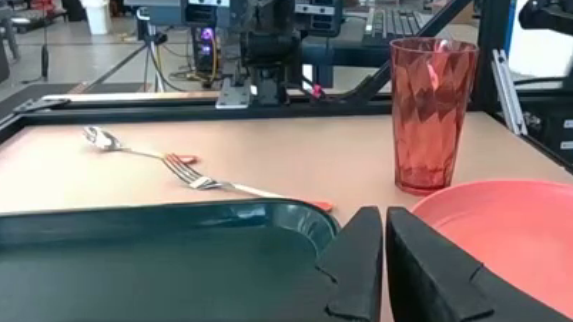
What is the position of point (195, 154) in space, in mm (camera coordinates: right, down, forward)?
(-113, -9, 609)

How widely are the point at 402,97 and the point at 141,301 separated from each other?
297 mm

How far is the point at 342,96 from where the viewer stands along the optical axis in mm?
750

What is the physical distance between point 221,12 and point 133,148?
0.212m

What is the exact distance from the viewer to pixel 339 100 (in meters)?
0.745

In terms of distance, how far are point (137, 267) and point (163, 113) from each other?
383mm

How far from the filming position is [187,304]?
34.6cm

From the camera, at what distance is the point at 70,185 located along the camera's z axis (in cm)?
53.7

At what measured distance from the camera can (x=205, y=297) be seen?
0.353 m

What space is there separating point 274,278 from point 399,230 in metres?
0.297

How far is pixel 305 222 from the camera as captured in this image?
0.437 meters

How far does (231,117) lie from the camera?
2.407 ft

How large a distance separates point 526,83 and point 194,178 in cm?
64.2

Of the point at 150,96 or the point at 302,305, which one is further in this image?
the point at 150,96

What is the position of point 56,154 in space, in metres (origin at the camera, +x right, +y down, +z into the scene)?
(-0.288, -0.009, 0.619)

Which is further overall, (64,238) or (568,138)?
(568,138)

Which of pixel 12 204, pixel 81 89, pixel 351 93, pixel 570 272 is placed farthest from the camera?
pixel 81 89

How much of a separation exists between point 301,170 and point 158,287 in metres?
0.237

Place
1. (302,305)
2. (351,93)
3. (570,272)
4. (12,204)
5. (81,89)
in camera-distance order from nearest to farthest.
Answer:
1. (302,305)
2. (570,272)
3. (12,204)
4. (351,93)
5. (81,89)

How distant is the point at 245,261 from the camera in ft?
1.295

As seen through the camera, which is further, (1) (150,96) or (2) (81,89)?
(2) (81,89)

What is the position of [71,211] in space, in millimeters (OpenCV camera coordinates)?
(-193, 45, 445)

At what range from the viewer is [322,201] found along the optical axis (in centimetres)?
48.8
